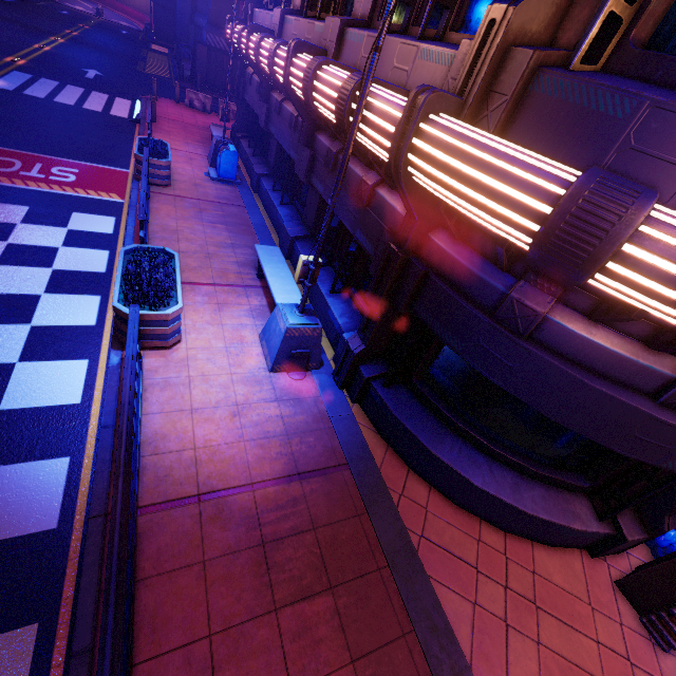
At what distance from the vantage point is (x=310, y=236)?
976cm

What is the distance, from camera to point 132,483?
14.0 feet

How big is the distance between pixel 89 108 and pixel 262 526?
20.1 metres

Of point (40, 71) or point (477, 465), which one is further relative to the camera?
point (40, 71)

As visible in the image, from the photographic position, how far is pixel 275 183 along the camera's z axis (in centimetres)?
1182

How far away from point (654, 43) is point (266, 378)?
21.1ft

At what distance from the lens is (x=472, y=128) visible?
3441 mm

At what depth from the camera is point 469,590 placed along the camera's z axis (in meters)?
4.61

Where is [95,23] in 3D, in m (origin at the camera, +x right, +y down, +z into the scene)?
(-27.32, -35.42, 38.09)

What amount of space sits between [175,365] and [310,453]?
281 centimetres

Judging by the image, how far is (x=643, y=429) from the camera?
377 centimetres

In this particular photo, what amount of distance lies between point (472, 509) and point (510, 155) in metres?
5.05

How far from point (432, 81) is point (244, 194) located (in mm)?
9638

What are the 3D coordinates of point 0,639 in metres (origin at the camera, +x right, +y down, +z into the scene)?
(-3.20, 2.86, 3.21)

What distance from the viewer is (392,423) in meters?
5.83

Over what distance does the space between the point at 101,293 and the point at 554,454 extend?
8.87 meters

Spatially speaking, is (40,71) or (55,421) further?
(40,71)

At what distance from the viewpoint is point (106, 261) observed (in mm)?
7801

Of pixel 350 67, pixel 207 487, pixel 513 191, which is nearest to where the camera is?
pixel 513 191

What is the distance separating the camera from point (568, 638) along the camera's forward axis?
4535mm

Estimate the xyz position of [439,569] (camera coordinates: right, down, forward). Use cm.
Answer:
(142, 322, 470)

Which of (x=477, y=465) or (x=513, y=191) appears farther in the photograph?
(x=477, y=465)

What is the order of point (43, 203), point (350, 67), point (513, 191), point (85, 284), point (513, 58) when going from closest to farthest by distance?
point (513, 191)
point (513, 58)
point (350, 67)
point (85, 284)
point (43, 203)
